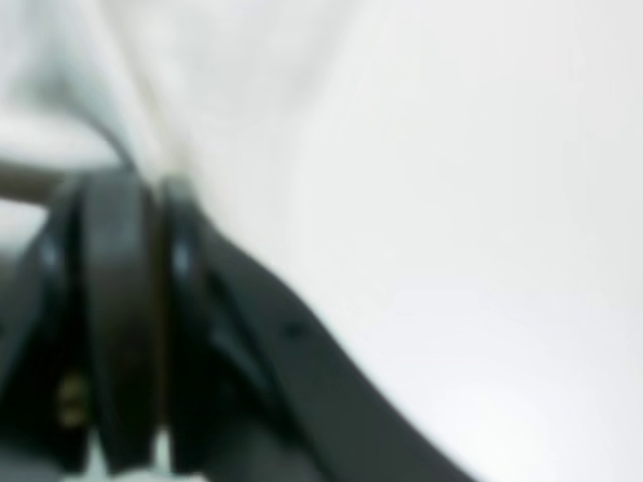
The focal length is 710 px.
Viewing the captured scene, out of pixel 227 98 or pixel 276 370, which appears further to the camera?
pixel 227 98

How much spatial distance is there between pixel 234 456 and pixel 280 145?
4.39 inches

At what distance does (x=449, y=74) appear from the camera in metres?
0.21

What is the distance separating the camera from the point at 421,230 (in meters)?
0.21

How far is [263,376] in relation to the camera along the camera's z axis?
8.0 centimetres

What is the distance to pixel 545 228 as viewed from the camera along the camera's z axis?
0.715 ft

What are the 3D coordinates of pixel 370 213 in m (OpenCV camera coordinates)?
(0.012, -0.007, 0.203)

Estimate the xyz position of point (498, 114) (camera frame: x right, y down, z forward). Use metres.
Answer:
(0.046, -0.034, 0.213)

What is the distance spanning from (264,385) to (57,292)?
0.103 feet

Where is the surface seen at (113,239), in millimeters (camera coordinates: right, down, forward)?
(-28, 0, 91)

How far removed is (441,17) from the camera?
0.21 m

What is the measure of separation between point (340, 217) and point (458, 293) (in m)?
0.04

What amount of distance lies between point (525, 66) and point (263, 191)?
0.269ft

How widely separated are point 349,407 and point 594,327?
0.17 meters

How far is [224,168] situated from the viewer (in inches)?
6.76

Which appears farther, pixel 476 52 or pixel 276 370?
pixel 476 52

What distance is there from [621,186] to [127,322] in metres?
0.17

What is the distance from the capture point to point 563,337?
0.22 m

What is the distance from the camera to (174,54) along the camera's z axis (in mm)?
165

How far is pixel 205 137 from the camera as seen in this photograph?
16.9 centimetres
